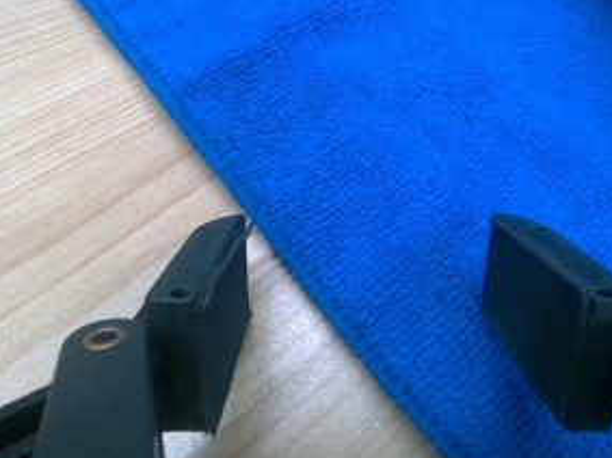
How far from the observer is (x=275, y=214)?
4.77 inches

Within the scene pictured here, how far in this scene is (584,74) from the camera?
0.140 meters

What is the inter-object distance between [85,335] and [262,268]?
54mm

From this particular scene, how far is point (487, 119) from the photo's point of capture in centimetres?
13.3

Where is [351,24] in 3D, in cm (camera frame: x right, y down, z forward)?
(1.5, -6.6, 14.9)

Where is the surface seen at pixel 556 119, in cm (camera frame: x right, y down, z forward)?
(7.3, -3.2, 13.3)

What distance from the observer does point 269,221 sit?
4.75 inches

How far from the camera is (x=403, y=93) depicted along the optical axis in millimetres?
137

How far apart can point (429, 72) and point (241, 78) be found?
57 millimetres

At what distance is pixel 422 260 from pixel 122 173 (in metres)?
0.083

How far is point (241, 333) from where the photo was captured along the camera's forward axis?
9.4 cm

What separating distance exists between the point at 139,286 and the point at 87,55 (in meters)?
0.081

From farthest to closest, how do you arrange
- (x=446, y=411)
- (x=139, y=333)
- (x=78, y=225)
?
(x=78, y=225) > (x=446, y=411) > (x=139, y=333)

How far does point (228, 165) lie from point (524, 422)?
0.091 meters

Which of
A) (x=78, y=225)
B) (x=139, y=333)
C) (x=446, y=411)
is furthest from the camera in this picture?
(x=78, y=225)

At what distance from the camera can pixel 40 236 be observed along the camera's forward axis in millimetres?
120

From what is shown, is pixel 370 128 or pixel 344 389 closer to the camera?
pixel 344 389

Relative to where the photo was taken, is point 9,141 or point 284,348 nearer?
point 284,348

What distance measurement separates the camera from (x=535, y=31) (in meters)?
0.148

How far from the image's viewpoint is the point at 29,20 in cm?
15.4

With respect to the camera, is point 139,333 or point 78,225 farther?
point 78,225

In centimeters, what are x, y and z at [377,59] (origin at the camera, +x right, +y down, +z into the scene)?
(2.2, -5.2, 14.3)

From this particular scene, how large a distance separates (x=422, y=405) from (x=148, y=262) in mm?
73
